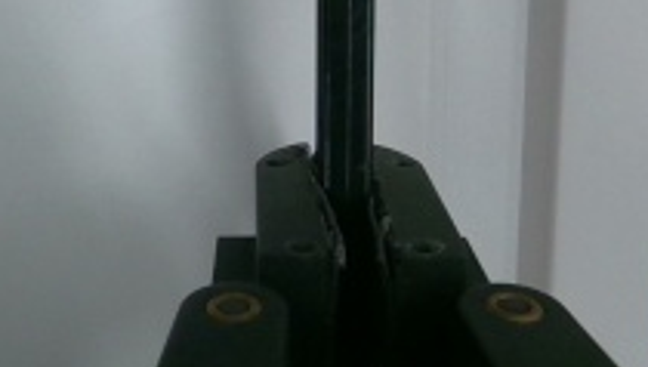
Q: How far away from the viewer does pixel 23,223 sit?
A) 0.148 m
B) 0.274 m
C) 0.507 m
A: A
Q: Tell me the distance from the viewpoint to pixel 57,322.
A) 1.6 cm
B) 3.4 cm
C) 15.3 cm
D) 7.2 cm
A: C
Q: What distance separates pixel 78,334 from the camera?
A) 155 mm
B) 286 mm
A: A
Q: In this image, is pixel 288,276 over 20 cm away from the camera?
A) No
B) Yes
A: A
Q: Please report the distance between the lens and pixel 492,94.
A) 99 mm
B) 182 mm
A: B
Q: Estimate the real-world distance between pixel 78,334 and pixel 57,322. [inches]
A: 0.2 in.
